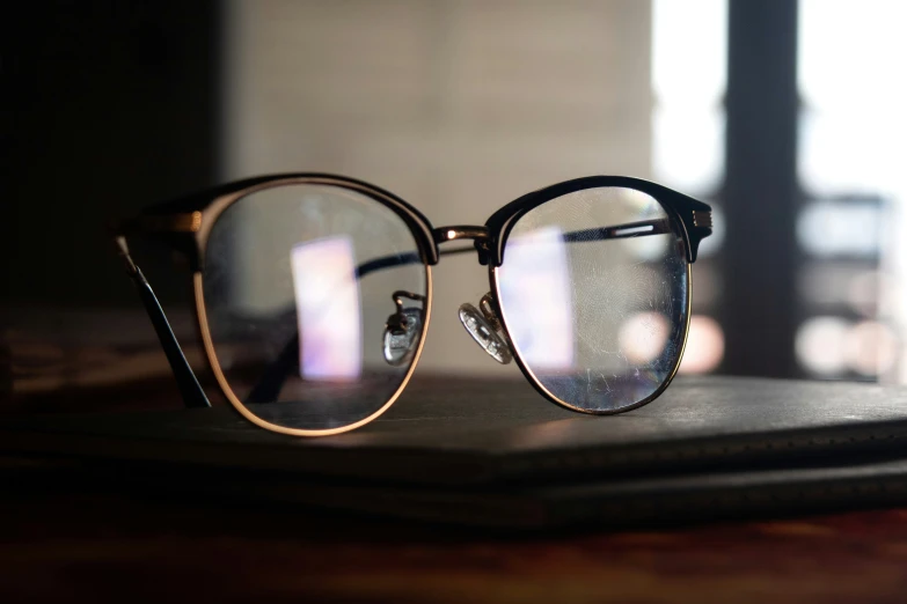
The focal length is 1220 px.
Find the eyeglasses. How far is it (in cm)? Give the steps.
Pixel: (370, 294)
Opposite edges: (143, 299), (689, 289)
Size in pixels = √((689 - 143)² + (299 - 289)²) = 546 px
True size ≈ 11.4 cm
Distance from the camera = focal length · true size / size in pixels = 1220 · 11.4 / 546 = 25.5 cm
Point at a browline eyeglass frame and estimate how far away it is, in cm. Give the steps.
Pixel: (487, 242)
Opposite edges: (134, 284), (709, 233)
Size in pixels = √((709 - 134)² + (284 - 233)²) = 577 px
True size ≈ 11.9 cm
Distance from the camera = focal length · true size / size in pixels = 1220 · 11.9 / 577 = 25.2 cm
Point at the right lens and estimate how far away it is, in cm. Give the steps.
Pixel: (314, 303)
Opposite edges: (295, 185), (333, 428)
Size in pixels = √((333 - 295)² + (428 - 185)²) = 246 px
True size ≈ 5.0 cm
Distance from the camera = focal length · true size / size in pixels = 1220 · 5.0 / 246 = 24.8 cm
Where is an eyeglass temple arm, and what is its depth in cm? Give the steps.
Pixel: (292, 347)
Opposite edges: (247, 399), (664, 219)
Size in pixels = √((664 - 247)² + (399 - 219)²) = 454 px
True size ≈ 9.3 cm
Distance from the camera = focal length · true size / size in pixels = 1220 · 9.3 / 454 = 25.0 cm
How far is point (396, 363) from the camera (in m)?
0.25
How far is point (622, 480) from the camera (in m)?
0.19
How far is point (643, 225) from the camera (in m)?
0.28
